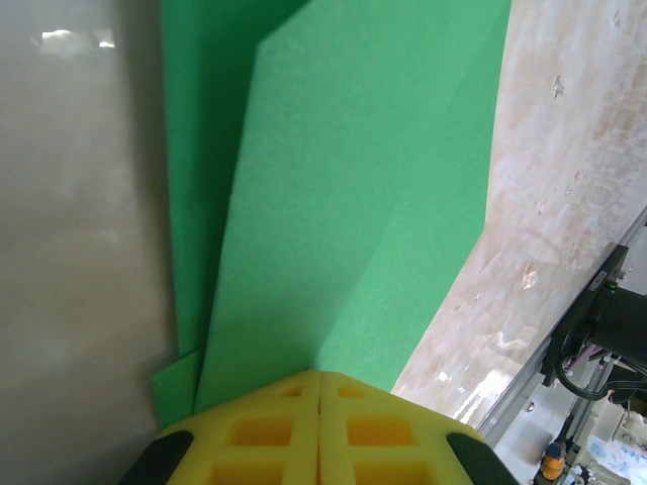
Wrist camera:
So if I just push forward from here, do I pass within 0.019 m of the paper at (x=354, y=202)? no
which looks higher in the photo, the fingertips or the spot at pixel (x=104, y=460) the fingertips
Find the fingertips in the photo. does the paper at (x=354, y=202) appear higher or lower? higher
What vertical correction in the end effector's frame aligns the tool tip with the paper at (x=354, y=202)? 0.045 m up
